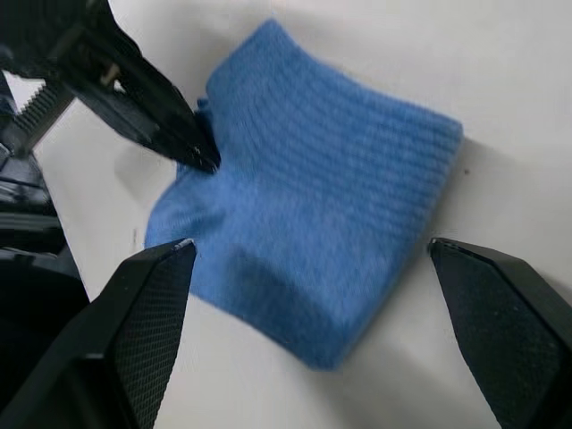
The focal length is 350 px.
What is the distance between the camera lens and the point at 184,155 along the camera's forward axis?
148 mm

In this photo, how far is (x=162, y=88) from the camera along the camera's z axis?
0.149m

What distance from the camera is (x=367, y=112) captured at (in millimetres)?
108

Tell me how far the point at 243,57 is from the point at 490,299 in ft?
0.392

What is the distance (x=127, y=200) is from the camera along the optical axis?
7.72 inches

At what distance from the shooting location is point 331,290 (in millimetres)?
105

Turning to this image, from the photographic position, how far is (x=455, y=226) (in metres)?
0.100

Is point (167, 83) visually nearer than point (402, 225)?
No

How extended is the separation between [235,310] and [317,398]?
0.038 metres

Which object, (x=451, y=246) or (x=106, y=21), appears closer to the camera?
(x=451, y=246)

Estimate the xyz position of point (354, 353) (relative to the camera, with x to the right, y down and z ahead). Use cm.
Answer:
(2.0, 4.2, 10.5)

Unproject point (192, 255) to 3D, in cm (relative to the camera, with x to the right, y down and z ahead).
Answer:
(-2.7, 1.2, 9.9)

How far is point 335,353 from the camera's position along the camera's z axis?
0.104m

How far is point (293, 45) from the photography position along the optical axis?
0.130 meters

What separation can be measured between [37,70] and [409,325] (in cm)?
15.8

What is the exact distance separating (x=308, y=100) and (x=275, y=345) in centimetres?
8.3

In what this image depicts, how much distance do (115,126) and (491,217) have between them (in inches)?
5.61

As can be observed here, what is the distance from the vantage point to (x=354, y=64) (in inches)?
5.45

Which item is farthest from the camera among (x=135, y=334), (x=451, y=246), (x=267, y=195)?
(x=267, y=195)

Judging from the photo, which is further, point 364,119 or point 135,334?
point 364,119

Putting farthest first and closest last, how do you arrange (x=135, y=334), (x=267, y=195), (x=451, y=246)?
1. (x=267, y=195)
2. (x=451, y=246)
3. (x=135, y=334)

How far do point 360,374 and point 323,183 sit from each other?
0.192 feet

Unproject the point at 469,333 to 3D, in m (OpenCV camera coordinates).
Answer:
(0.042, 0.028, 0.080)
